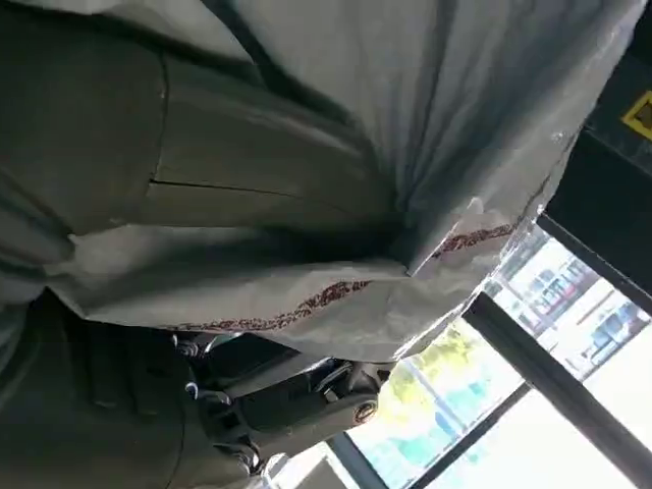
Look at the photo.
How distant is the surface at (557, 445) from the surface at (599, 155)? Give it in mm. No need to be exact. A straight line from the surface at (599, 155) to the surface at (557, 445) would be 2766 mm long.
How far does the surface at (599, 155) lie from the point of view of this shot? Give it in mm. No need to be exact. The distance between the lens and the surface at (599, 155) is 268 mm.
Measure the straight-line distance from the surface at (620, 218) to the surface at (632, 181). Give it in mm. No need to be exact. Taking depth into account, the surface at (620, 218) and the surface at (632, 181) are 23 mm apart.
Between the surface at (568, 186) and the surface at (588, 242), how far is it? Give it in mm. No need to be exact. The Euclidean distance from the surface at (588, 242) to the surface at (568, 186) measures 38 mm.
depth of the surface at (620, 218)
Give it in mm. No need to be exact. The surface at (620, 218) appears at a camera distance of 259 mm.
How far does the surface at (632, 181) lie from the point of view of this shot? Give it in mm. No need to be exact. In camera coordinates, the surface at (632, 181) has a depth of 257 mm.
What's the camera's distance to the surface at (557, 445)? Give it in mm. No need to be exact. From the lens, the surface at (557, 445) is about 2460 mm away.
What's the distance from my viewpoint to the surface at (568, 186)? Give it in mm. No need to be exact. The depth of the surface at (568, 186) is 277 mm.
